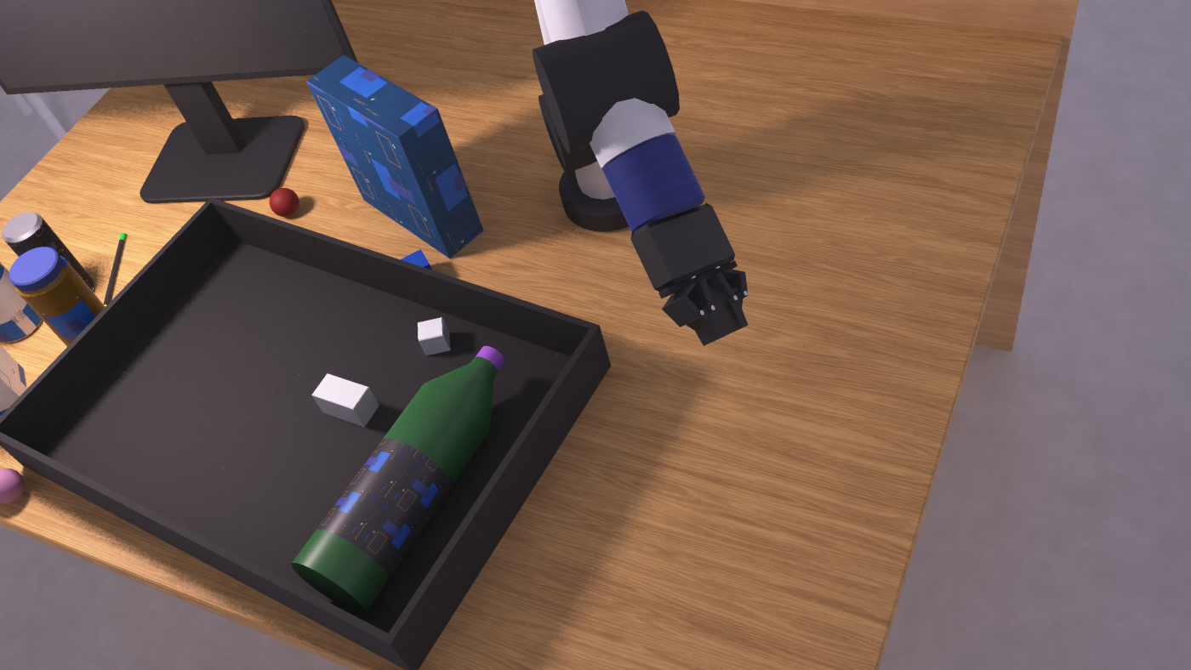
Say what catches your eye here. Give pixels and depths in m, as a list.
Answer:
- monitor (173, 59): 1.465 m
- jar (54, 292): 1.312 m

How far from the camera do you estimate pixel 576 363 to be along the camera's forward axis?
46.14 inches

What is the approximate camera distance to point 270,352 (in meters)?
1.357

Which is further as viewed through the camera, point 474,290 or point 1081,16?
point 1081,16

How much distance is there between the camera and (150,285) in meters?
1.396

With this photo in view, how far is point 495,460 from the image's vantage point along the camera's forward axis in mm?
1197

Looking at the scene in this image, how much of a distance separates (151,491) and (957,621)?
119.3 centimetres

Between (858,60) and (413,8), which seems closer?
(858,60)

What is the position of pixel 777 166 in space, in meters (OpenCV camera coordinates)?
(0.233, -0.216, 1.401)

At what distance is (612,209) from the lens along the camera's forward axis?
1358 mm

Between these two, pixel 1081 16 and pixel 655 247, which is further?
pixel 1081 16

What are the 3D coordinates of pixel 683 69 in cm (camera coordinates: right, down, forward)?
(12.5, -37.7, 155.5)

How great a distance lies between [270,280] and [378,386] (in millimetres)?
261

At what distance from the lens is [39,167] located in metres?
1.689

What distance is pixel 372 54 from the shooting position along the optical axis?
1.714 m

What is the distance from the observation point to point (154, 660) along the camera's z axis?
1919 millimetres

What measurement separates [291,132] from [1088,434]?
4.562 ft

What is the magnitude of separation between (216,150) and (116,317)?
0.350 m
